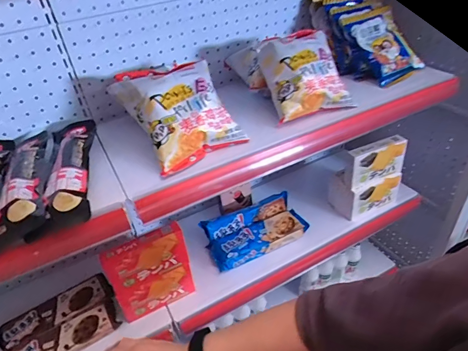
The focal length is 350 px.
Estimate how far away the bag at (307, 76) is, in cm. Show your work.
Endpoints: (287, 35), (316, 112)
Real span ≈ 14.4 cm
Apparent span = √((316 - 287)² + (112 - 35)²) = 82 px
Depth = focal length × real span / apparent span = 350 × 14.4 / 82 = 61.5 cm
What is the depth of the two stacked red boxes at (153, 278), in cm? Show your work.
Endpoints: (108, 281), (186, 247)
Real span ≈ 16.3 cm
Apparent span = √((186 - 108)² + (281 - 247)²) = 85 px
Depth = focal length × real span / apparent span = 350 × 16.3 / 85 = 67.1 cm
